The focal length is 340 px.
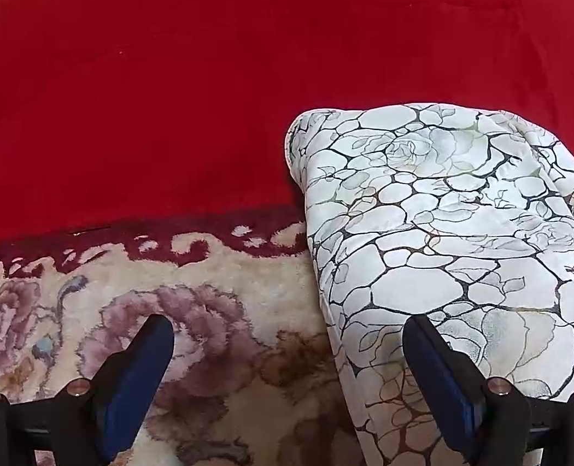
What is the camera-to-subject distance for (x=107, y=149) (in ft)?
1.310

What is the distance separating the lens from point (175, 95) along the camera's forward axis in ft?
1.293

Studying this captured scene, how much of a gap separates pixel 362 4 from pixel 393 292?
40.7 cm

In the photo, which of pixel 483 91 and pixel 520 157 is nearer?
pixel 520 157

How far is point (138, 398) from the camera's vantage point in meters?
0.077

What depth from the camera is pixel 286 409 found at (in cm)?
19.4

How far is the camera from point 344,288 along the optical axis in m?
0.161

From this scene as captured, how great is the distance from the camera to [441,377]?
75 mm

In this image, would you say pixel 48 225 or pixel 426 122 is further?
pixel 48 225

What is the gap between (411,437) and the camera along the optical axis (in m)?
0.097

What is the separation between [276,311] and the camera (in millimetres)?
261

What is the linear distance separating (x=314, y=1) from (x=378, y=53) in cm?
11.6

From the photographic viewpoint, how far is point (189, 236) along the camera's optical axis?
0.353 m

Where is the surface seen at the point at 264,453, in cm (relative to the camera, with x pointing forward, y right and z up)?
(17.1, -1.3, -13.3)

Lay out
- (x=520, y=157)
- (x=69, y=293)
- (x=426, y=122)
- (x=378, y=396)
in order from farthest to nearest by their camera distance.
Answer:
(x=69, y=293), (x=426, y=122), (x=520, y=157), (x=378, y=396)

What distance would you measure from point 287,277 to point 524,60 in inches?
17.85

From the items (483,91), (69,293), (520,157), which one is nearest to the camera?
(520,157)

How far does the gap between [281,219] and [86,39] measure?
0.425m

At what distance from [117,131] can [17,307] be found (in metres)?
0.262

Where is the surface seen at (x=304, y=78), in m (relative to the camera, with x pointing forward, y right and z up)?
(0.385, 0.021, 0.191)

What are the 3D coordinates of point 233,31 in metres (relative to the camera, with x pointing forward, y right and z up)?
(0.390, -0.072, 0.270)

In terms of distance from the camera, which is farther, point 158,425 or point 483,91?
point 483,91

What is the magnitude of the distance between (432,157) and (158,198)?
319 mm
